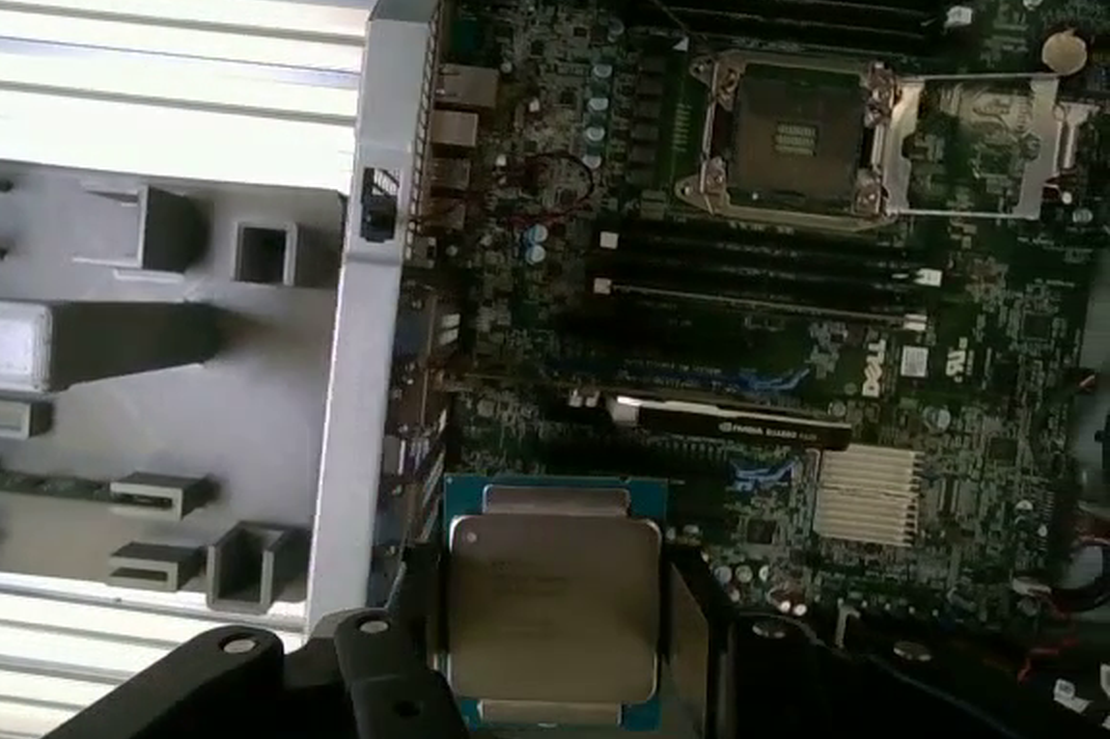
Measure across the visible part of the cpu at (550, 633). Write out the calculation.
Actual size ≈ 5.0 cm
Endpoints: (548, 724), (556, 479)
Size in pixels = √((556 - 548)² + (724 - 479)²) = 245 px
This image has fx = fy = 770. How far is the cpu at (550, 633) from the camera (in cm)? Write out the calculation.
Distance = focal length × actual size / size in pixels = 770 × 5.0 / 245 = 15.7 cm
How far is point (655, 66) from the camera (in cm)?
34.5
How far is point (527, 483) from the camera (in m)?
0.161
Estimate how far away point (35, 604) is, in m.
0.399
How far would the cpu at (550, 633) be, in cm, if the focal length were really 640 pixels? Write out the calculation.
Distance = focal length × actual size / size in pixels = 640 × 5.0 / 245 = 13.1 cm
